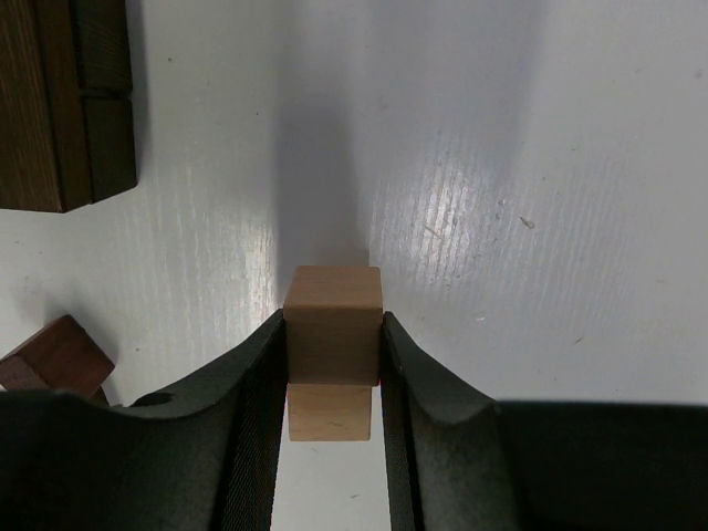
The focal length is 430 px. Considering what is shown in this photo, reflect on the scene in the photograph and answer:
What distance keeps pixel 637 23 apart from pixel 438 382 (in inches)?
5.33

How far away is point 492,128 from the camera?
0.15 m

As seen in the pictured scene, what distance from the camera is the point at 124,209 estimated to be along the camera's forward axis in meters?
0.15

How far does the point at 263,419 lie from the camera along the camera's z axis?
0.10m

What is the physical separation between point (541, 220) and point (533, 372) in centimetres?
6.7

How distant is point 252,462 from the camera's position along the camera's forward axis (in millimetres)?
91

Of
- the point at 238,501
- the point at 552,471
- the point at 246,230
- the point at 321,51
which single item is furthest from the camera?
the point at 246,230

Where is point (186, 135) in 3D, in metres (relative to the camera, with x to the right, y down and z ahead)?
(-0.056, -0.045, 0.146)

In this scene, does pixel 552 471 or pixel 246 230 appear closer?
pixel 552 471

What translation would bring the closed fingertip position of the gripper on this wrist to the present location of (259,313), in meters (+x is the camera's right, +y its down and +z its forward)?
(-0.031, 0.000, 0.022)

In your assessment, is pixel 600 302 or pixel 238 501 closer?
pixel 238 501

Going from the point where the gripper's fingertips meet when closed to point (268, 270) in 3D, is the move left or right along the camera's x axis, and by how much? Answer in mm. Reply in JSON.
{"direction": "left", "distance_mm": 26}

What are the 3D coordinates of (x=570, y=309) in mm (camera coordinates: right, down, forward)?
(88, 16, 173)

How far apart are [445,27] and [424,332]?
11.0 centimetres

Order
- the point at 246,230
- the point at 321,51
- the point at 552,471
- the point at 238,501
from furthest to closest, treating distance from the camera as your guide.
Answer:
1. the point at 246,230
2. the point at 321,51
3. the point at 238,501
4. the point at 552,471

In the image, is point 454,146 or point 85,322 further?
point 85,322

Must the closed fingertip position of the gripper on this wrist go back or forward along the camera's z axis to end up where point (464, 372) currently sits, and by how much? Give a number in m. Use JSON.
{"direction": "forward", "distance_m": 0.034}

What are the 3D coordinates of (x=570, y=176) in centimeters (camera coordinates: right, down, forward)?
(7.8, -3.3, 15.4)

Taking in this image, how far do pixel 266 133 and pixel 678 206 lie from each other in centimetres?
15.3

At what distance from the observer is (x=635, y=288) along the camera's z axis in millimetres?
171

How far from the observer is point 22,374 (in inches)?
5.69

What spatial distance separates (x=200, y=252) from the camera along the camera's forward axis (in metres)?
0.16

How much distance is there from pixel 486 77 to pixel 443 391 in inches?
4.27

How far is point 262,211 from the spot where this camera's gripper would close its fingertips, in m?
0.05

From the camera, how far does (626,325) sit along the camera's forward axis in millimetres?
177

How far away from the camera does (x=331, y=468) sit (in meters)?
0.20

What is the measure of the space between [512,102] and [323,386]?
0.12 m
